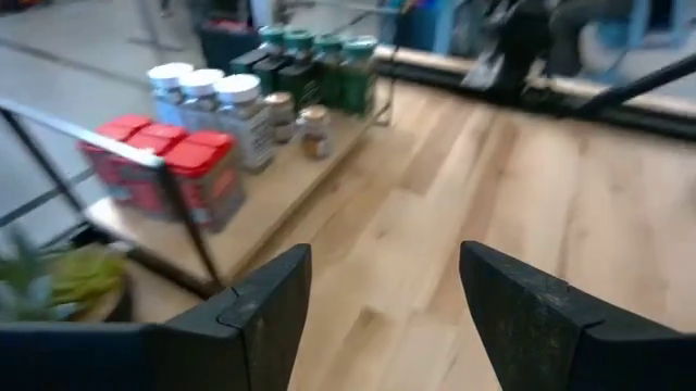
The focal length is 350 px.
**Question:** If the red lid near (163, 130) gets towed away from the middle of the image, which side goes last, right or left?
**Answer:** right

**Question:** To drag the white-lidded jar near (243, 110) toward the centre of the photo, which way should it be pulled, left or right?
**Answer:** right

